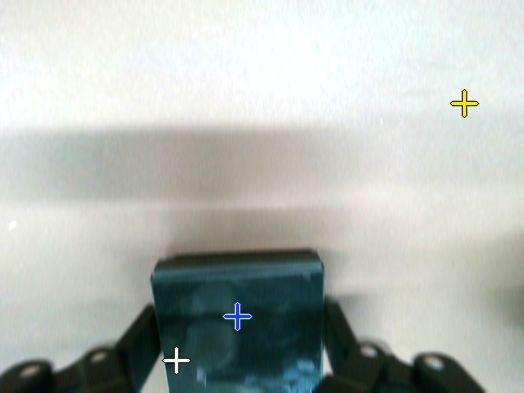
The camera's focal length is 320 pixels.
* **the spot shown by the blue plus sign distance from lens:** 12.8 centimeters
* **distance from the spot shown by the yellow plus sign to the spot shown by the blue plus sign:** 12.5 centimeters
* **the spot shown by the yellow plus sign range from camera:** 12.5 centimeters
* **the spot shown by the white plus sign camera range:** 13.1 centimeters
